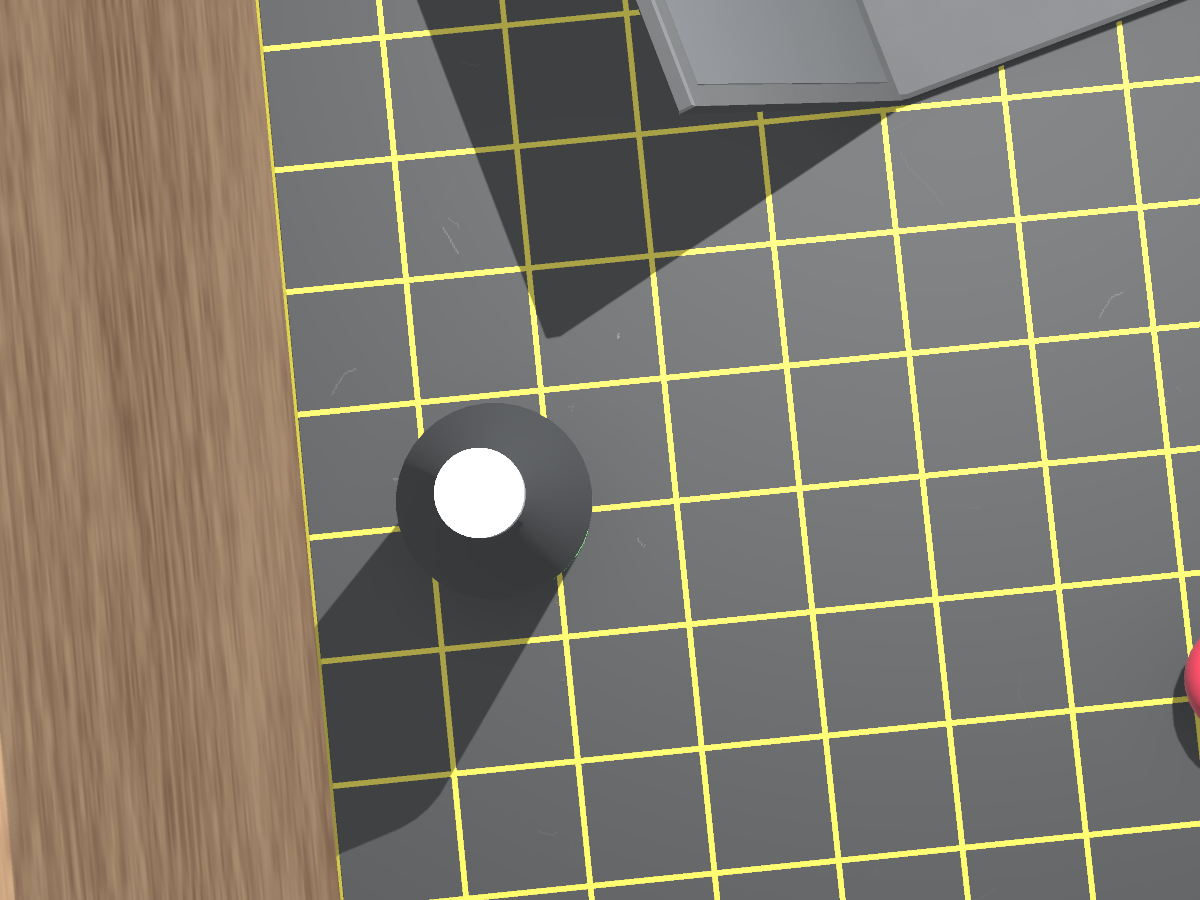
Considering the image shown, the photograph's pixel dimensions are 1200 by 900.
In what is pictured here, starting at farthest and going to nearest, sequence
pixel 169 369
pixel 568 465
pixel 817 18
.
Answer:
pixel 169 369 → pixel 817 18 → pixel 568 465

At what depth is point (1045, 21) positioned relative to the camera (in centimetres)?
101.1

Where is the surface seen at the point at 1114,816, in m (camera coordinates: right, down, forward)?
(0.242, 0.173, 1.006)

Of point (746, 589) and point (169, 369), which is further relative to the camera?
point (169, 369)

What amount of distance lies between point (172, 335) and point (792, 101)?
1059 mm

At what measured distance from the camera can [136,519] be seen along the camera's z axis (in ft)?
6.08

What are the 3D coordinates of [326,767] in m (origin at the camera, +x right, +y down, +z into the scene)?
(-0.236, 0.274, 1.843)

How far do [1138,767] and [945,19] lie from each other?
14.36 inches

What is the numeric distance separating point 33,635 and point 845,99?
3.681 feet

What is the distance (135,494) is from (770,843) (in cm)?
98.7

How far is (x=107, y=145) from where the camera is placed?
186.7cm

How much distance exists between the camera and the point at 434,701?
100.6 cm

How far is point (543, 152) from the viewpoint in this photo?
1019 millimetres

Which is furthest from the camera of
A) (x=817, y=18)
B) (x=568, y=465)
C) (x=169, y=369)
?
(x=169, y=369)

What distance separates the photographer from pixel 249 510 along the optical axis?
6.079 ft

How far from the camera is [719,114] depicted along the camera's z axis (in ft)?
3.35

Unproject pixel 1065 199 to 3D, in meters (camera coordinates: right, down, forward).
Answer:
(0.222, -0.119, 1.019)

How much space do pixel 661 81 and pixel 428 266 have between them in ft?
0.47

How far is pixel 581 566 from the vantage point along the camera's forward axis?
1010 mm

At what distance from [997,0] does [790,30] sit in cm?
13.9

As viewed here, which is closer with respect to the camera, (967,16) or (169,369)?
(967,16)

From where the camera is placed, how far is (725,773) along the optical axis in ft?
3.30

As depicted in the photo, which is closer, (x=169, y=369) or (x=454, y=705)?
(x=454, y=705)
